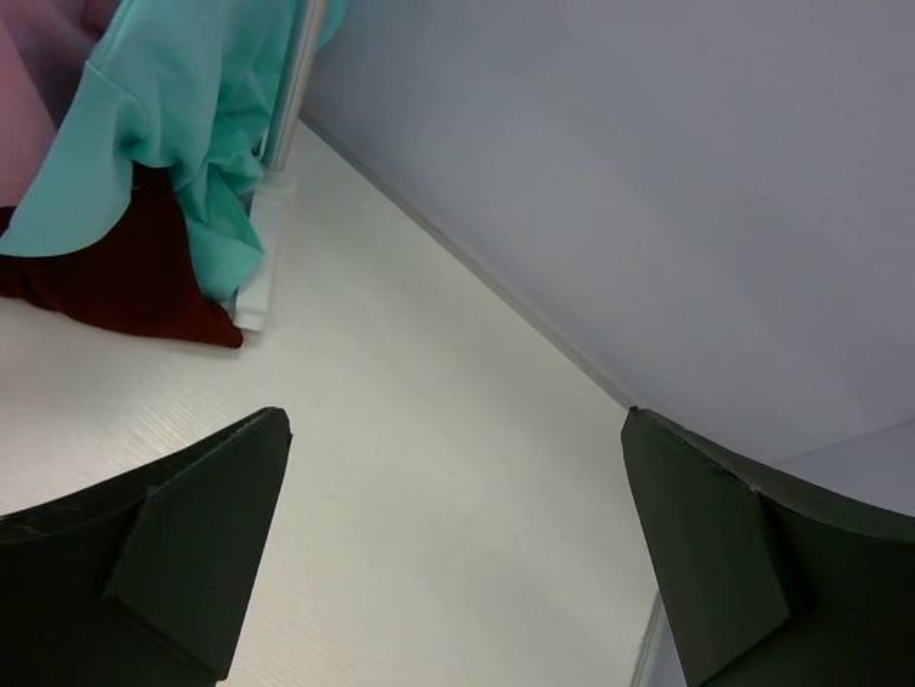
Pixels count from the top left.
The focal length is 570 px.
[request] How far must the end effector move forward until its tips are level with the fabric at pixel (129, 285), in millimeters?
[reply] Roughly 265 millimeters ahead of the tips.
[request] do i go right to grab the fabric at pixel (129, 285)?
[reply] no
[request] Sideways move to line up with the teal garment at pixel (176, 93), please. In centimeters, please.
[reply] Looks like 16.9 centimeters left.
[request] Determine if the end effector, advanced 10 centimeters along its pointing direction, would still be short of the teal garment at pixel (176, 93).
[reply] yes
